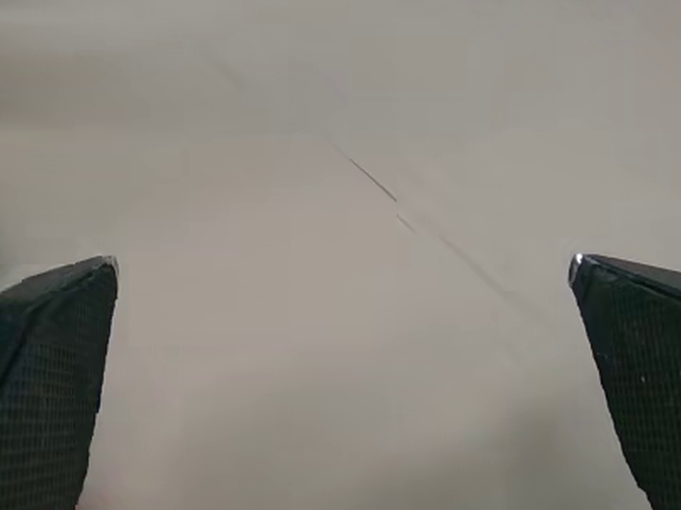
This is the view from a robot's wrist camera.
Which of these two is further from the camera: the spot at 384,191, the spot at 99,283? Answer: the spot at 384,191
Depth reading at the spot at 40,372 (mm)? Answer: 69 millimeters
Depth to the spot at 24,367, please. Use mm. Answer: 65 millimeters
